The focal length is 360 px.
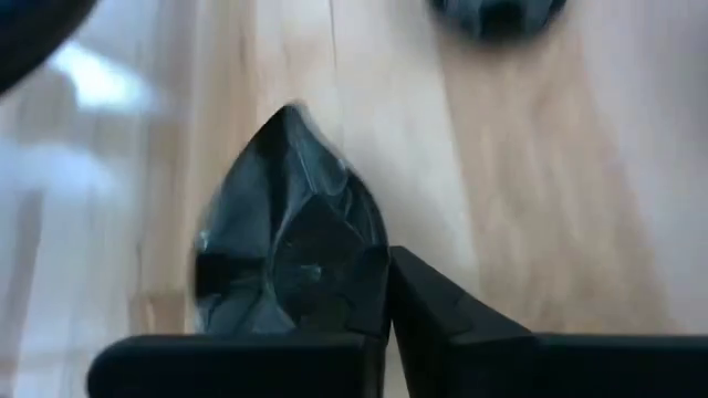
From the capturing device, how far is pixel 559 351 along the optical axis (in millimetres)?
35

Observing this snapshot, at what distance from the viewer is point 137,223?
19.2cm

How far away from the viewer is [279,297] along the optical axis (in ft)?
0.361

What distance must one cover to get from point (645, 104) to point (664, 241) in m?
0.043

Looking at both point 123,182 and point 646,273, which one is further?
point 123,182

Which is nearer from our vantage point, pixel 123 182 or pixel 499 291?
pixel 499 291

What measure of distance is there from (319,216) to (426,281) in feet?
0.143

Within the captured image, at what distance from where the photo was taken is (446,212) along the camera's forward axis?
0.416ft

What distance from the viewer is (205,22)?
8.32 inches

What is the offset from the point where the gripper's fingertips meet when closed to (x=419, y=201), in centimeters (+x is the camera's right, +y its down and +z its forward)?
(1.3, -1.9, 2.2)

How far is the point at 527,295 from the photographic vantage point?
11.0 cm

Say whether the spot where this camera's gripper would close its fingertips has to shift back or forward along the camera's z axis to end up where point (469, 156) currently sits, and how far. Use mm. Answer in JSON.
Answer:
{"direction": "forward", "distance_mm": 19}

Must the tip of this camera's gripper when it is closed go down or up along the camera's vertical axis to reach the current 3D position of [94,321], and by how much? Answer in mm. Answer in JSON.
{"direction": "down", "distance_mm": 44}

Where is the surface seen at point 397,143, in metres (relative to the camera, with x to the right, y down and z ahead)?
(0.016, -0.023, 0.141)

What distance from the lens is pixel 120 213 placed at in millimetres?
200

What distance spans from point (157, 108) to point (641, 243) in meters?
0.236

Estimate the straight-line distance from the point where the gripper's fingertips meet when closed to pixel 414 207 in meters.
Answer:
0.031

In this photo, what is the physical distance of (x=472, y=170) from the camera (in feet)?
0.415

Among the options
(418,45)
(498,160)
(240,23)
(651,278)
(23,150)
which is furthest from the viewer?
(23,150)

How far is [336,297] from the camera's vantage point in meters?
0.072

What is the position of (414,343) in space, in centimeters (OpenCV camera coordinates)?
(1.2, 3.0, 7.7)

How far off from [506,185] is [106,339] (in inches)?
7.97

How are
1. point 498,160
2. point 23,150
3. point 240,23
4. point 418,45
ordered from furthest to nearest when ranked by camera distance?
point 23,150, point 240,23, point 418,45, point 498,160

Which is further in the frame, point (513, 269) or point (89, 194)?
point (89, 194)

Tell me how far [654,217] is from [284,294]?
4.35 inches

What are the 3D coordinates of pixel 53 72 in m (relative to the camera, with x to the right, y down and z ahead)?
(-0.233, -0.100, 0.273)

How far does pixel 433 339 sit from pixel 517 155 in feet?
0.266
